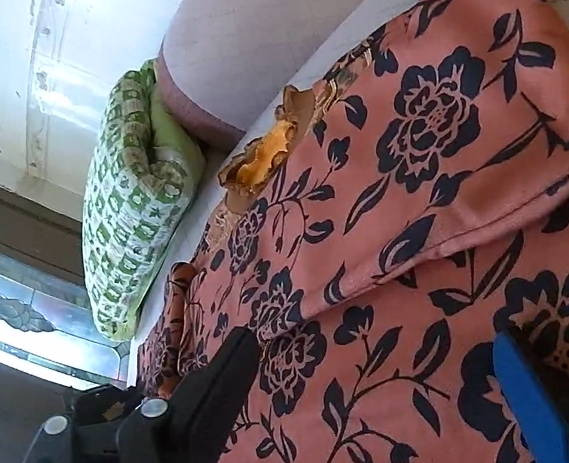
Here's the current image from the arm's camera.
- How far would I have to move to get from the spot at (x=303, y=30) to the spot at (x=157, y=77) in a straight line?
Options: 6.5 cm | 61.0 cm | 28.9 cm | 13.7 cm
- 28.9 cm
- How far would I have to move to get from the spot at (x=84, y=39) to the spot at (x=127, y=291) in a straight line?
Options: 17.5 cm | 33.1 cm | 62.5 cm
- 62.5 cm
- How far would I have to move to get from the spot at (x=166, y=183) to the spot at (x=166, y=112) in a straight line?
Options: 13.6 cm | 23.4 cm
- 13.6 cm
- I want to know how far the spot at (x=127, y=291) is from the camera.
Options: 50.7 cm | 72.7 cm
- 72.7 cm
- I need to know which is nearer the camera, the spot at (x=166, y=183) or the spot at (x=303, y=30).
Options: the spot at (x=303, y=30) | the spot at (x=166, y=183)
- the spot at (x=303, y=30)
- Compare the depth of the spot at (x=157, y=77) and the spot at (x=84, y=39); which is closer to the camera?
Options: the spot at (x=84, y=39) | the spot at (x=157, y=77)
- the spot at (x=157, y=77)
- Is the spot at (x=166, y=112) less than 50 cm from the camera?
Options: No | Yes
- No
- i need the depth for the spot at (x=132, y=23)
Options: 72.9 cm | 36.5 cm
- 72.9 cm
